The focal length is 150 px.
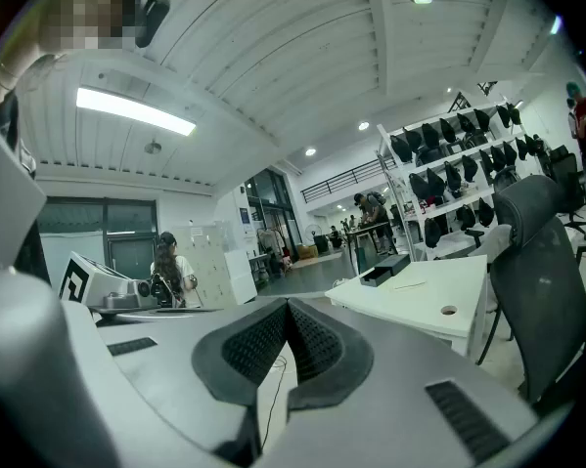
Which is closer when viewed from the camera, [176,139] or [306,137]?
[176,139]

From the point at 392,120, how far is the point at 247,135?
560.2 cm

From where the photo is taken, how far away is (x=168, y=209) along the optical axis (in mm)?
2227

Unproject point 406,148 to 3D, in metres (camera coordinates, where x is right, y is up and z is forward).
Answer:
(1.034, 0.764, 1.033)

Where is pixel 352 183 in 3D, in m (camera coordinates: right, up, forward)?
(2.644, 2.225, 6.092)

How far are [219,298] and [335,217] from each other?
555.8 centimetres

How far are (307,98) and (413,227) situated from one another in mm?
5343

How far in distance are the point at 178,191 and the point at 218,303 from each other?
2270 millimetres

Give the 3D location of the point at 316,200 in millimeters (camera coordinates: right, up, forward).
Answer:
(1040, 1462, 6390)

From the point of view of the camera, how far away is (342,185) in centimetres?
617.4

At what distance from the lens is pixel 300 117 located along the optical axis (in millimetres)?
1865

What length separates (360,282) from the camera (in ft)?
3.051

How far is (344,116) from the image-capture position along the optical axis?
73.65 inches

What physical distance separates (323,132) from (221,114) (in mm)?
1548

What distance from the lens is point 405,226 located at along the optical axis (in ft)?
5.208

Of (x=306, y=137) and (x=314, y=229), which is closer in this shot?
(x=306, y=137)

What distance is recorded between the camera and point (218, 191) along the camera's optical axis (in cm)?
307.5

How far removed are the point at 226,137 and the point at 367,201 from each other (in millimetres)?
2906

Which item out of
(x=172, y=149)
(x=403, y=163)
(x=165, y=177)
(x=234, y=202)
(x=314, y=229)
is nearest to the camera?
(x=403, y=163)

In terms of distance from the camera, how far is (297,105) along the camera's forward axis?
162.4 centimetres

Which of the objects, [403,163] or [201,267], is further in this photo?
[201,267]

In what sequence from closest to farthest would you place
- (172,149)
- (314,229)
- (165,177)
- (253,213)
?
(172,149) → (165,177) → (253,213) → (314,229)

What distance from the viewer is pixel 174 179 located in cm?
232.5
